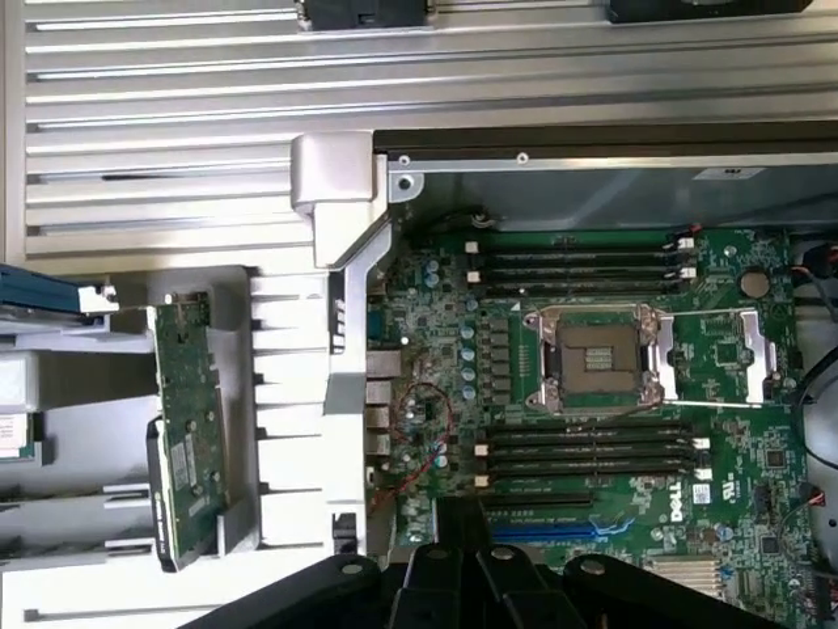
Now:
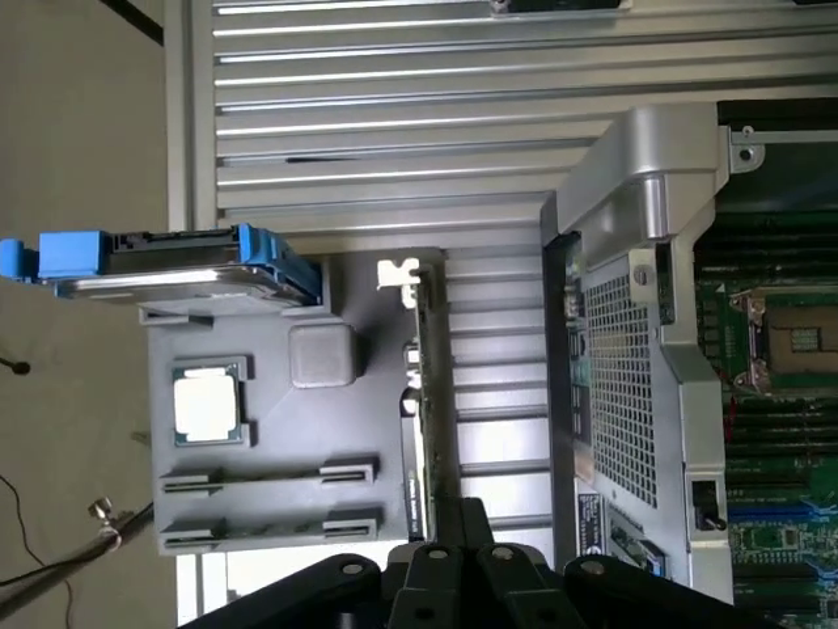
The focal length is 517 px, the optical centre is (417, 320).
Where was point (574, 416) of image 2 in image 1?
hidden
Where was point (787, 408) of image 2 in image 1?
[579, 427]
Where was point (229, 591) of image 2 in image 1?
[29, 611]
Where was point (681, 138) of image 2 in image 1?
[337, 168]
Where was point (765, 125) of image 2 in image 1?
[424, 154]
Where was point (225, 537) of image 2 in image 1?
[12, 557]
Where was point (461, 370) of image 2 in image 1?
[266, 387]
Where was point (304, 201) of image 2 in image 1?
[114, 218]
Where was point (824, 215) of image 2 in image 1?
[621, 234]
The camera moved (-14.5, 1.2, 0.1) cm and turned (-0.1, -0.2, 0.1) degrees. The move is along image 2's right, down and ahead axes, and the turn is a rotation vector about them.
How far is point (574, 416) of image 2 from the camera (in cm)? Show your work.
Same point in image 1: hidden, so can't triangulate
Estimated depth ≈ 35.4 cm
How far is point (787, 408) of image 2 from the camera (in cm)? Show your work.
Same point in image 1: (579, 427)
Lens distortion: small
Corrected for the turn = (579, 427) rotated by (0.1, 0.2, -0.1) degrees = (581, 426)
Disparity in x = 581 - 787 = -206 px
Pixels from centre = 581 - 417 = 164 px
Depth = (focal length * move right - pixels from centre * move ahead) / disparity = (517 * (-14.5) - 164 * 0.1) / (-206) = (-7496.5 - 16.4) / (-206) = -7512.9 / (-206) = 36.5 cm
